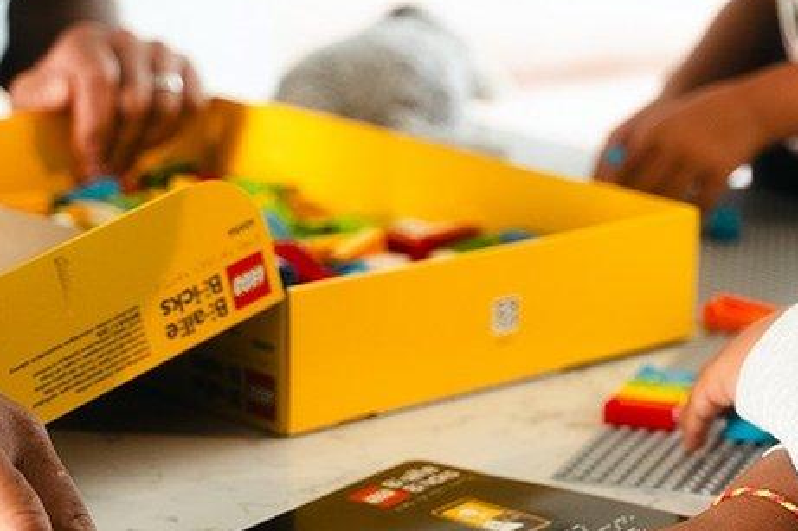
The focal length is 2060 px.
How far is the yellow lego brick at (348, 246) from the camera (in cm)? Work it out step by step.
Edges: (304, 247), (386, 233)
True span ~ 5.4 cm
Span in pixels = sqrt((386 - 304)**2 + (247 - 233)**2) = 83 px
Distance from the camera = focal length * true span / span in pixels = 2060 * 5.4 / 83 = 134.0 cm
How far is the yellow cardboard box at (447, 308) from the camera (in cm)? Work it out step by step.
Edges: (217, 170), (698, 214)
True span ~ 29.4 cm
Span in pixels = sqrt((698 - 217)**2 + (214 - 170)**2) = 483 px
Distance from the camera = focal length * true span / span in pixels = 2060 * 29.4 / 483 = 125.4 cm
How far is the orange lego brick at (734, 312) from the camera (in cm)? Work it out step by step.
Edges: (702, 304), (773, 313)
True span ~ 4.8 cm
Span in pixels = sqrt((773 - 702)**2 + (313 - 304)**2) = 72 px
Distance from the camera = focal length * true span / span in pixels = 2060 * 4.8 / 72 = 137.3 cm
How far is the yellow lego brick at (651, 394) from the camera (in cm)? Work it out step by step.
Edges: (615, 393), (688, 397)
True span ~ 4.3 cm
Span in pixels = sqrt((688 - 615)**2 + (397 - 393)**2) = 73 px
Distance from the camera = focal length * true span / span in pixels = 2060 * 4.3 / 73 = 121.3 cm
